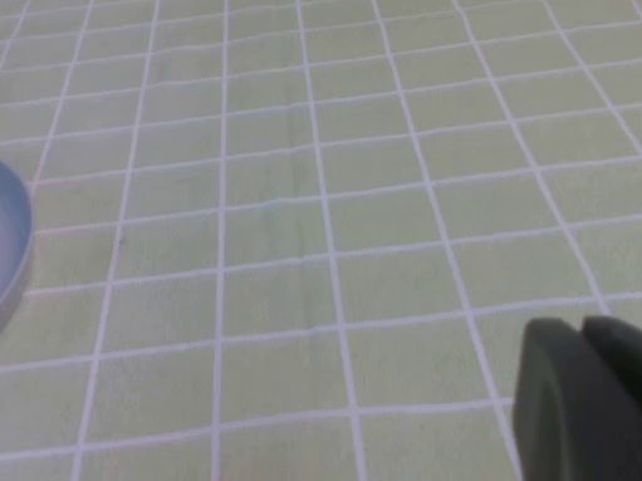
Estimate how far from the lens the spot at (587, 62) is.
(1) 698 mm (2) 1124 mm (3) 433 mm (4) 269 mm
(3) 433 mm

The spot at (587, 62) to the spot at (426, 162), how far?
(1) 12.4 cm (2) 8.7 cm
(1) 12.4 cm

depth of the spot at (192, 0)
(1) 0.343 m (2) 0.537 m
(2) 0.537 m

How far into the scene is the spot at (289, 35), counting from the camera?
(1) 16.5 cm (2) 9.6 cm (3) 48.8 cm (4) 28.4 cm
(3) 48.8 cm

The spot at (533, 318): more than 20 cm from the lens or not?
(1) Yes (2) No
(1) Yes

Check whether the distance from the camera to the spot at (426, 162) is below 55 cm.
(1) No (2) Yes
(2) Yes

